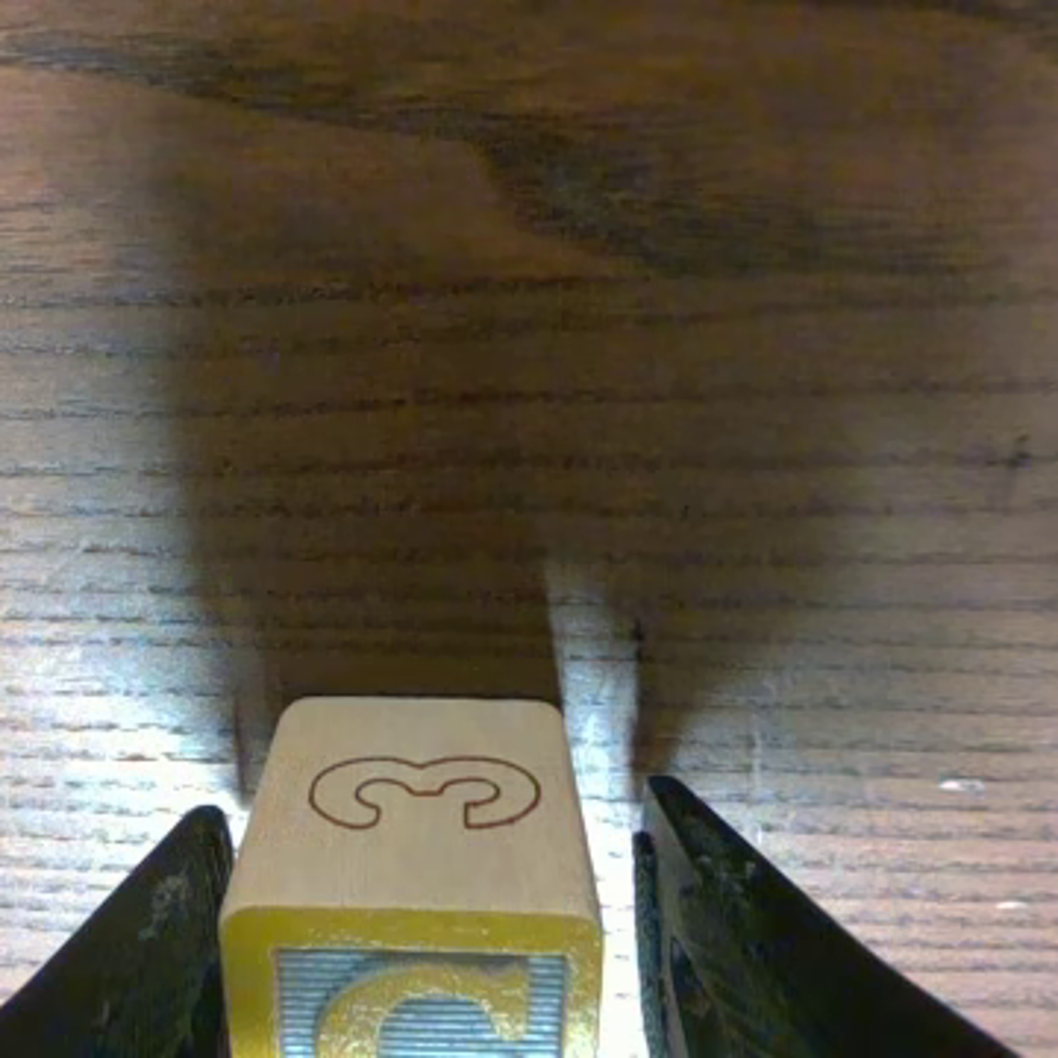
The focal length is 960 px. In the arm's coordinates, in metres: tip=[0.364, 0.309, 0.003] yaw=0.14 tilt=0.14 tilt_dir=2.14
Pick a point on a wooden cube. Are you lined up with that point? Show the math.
Wooden cube: pixel (407, 853)
Spot straight below the gripper: (408, 874)
Offset right in the image ≈ 0.001 m
Offset up in the image ≈ 0.012 m
Image right, in the arm's axes = (cos(yaw), sin(yaw)) = (cos(0.14), sin(0.14)) = (0.990, 0.140)
Image up, in the arm's axes = (-sin(yaw), cos(yaw)) = (-0.140, 0.990)
Move = offset right * image right + offset up * image up = 0.001 * (0.990, 0.140) + 0.012 * (-0.140, 0.990) = (-0.001, 0.012) m
Target = tip + move = (0.364, 0.309) + (-0.001, 0.012) = (0.363, 0.321) m
Distance to move = sqrt((-0.001)^2 + 0.012^2) = 0.012 m
Lined up (within 0.02 m)? 0.012 < 0.02, so yes
